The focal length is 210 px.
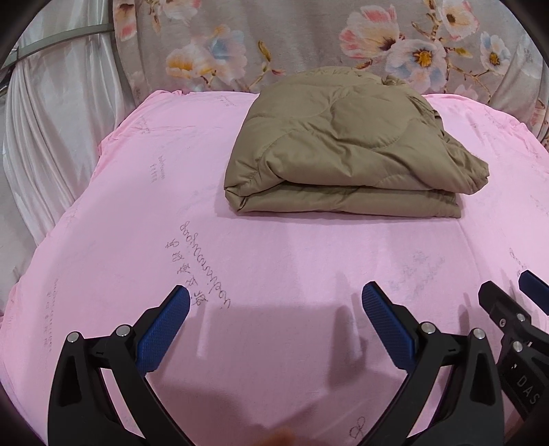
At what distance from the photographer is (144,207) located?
0.242 meters

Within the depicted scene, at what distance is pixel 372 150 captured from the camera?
0.472ft

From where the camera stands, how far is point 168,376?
100 millimetres

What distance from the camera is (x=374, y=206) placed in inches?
6.31

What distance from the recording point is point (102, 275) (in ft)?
0.550

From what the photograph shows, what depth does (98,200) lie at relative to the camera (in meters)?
0.296

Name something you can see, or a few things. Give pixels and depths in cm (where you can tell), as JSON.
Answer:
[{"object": "grey floral fabric", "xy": [308, 37]}, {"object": "khaki quilted jacket", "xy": [343, 144], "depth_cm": 15.3}, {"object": "pale satin curtain", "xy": [51, 130]}, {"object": "pink sheet", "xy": [274, 268], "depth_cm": 15.4}]

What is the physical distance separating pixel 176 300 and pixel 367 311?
10.3cm

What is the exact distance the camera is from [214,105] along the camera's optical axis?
44.6 centimetres

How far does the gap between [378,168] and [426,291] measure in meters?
0.098

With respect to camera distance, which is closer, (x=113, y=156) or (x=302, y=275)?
(x=302, y=275)

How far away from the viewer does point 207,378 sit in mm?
100

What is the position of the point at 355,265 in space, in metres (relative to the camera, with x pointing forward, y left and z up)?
(0.144, -0.059, -0.031)

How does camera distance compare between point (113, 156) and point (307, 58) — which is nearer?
point (113, 156)

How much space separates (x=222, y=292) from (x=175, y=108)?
1.631 feet

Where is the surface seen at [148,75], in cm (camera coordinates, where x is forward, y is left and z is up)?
(49.7, 43.4, 50.6)

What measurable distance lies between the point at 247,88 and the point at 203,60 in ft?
0.574

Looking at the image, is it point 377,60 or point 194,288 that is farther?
point 377,60
